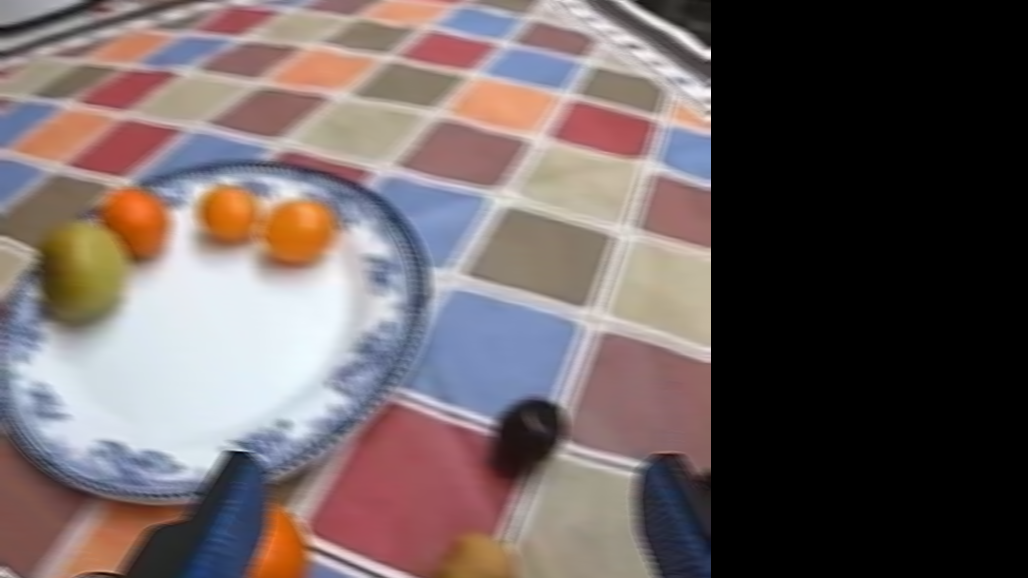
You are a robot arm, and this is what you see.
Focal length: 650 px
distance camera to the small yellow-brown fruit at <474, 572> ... 18.9 cm.
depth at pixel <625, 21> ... 57.8 cm.
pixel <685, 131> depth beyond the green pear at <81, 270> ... 13.0 cm.
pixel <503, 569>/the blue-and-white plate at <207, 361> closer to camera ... Pixel <503, 569>.
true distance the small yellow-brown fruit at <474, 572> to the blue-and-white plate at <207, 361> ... 15.3 cm.
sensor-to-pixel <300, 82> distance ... 48.6 cm.
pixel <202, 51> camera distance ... 55.6 cm.
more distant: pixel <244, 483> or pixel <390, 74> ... Pixel <390, 74>.
